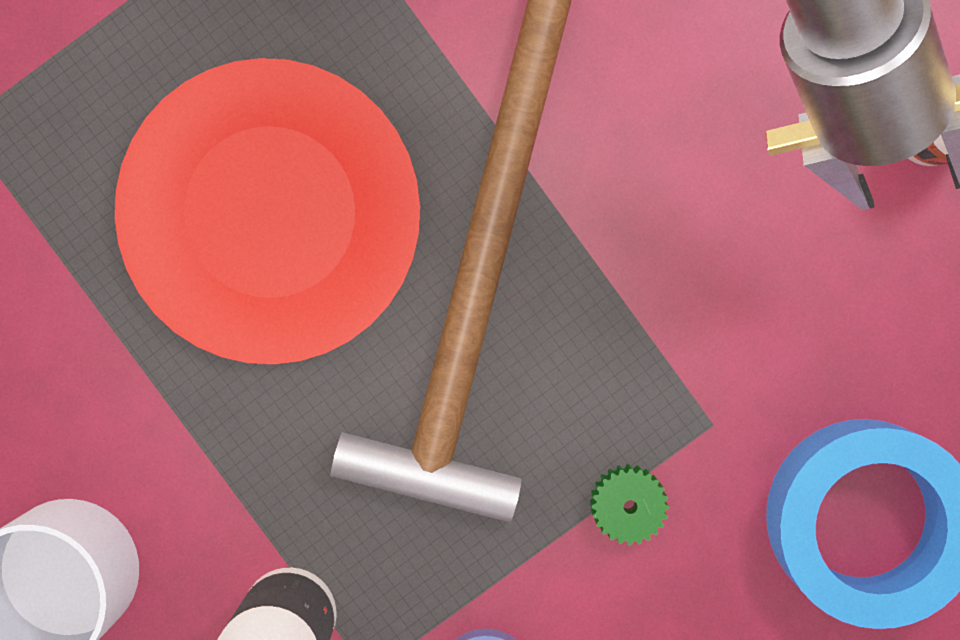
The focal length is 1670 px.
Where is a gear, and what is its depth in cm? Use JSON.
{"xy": [635, 516], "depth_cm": 98.3}
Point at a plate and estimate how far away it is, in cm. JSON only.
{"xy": [267, 211], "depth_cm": 99.0}
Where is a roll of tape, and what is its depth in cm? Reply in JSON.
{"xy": [893, 587], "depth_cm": 97.0}
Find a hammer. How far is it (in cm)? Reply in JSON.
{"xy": [471, 301], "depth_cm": 97.2}
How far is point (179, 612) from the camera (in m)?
1.007
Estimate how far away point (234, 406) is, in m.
1.000
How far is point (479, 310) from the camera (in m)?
0.973
